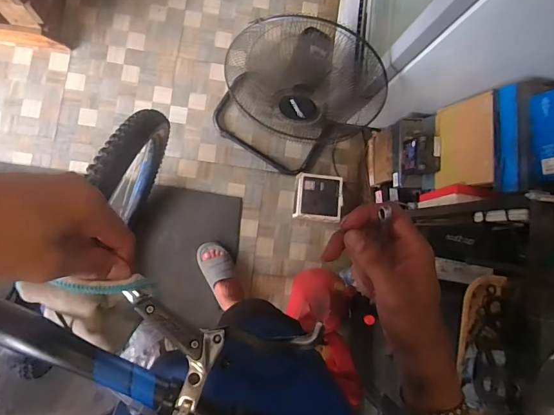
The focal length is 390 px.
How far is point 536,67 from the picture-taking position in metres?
1.043

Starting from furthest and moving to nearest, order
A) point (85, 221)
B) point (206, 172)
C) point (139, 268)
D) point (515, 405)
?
point (206, 172)
point (139, 268)
point (515, 405)
point (85, 221)

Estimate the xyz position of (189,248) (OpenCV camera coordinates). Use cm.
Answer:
(-33.7, 15.5, 143.9)

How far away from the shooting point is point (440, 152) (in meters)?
1.246

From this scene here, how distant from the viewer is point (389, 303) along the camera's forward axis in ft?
1.090

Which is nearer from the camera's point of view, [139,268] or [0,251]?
[0,251]

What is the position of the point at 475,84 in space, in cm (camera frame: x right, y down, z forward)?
(58.7, -36.8, 119.1)

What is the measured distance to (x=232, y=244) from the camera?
149.6cm

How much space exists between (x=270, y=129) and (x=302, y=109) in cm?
39.1

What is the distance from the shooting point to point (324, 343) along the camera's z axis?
50.35 inches

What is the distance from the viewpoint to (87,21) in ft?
4.816

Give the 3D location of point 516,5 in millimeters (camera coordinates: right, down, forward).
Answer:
(579, -493, 975)

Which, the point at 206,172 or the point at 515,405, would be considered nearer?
the point at 515,405

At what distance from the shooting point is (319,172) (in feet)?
5.195

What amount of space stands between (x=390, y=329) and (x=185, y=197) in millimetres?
1180

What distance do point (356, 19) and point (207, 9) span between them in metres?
0.600

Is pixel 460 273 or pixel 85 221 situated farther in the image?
pixel 460 273

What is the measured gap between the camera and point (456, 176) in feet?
3.878

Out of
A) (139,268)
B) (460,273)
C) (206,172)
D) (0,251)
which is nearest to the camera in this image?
(0,251)

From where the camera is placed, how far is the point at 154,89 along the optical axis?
1.484 meters

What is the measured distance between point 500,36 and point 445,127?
27.7 cm

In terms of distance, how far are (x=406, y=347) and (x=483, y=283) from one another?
0.527 meters

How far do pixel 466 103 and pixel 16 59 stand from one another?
5.227ft
